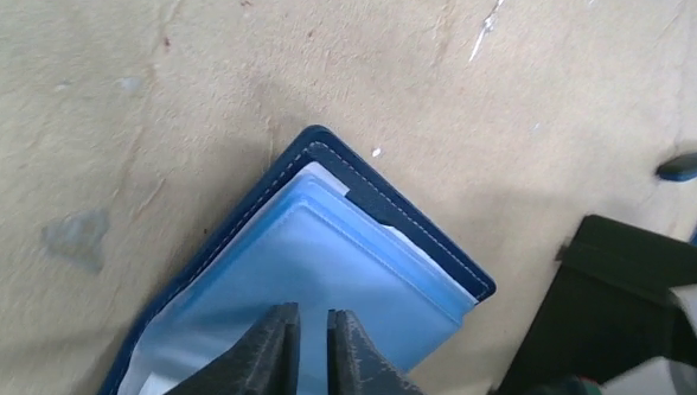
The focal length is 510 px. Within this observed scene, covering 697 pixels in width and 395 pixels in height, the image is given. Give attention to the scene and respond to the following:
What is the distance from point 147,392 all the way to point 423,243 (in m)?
0.097

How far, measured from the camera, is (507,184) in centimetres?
23.3

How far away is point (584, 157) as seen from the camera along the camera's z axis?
0.267 m

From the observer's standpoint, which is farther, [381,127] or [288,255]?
[381,127]

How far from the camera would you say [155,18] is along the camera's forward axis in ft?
0.418

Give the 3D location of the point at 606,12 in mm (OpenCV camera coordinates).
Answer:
(118, -84, 241)

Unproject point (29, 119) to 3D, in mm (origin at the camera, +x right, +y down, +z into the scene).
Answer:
(-73, -18, 116)

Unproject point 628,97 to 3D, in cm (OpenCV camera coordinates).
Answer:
(14.8, -5.2, 27.5)

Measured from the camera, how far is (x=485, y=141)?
21.6 cm

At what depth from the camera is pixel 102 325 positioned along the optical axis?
139 mm

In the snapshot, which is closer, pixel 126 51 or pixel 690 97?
pixel 126 51

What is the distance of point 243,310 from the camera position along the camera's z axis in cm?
14.9

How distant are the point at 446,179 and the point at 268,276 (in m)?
0.092

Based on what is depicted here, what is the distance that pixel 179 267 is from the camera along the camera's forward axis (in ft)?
0.487

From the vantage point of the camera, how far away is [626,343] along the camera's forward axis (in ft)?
0.794

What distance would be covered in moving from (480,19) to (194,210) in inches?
4.94

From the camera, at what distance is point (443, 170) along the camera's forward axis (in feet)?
0.672

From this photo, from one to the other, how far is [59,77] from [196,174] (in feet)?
0.135

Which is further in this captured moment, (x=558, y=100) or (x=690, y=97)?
(x=690, y=97)

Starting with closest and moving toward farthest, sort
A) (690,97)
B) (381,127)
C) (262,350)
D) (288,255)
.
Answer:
(262,350), (288,255), (381,127), (690,97)

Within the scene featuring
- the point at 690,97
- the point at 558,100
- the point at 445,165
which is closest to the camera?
the point at 445,165

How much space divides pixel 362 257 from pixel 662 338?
165 millimetres

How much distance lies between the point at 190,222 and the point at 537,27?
0.526 ft
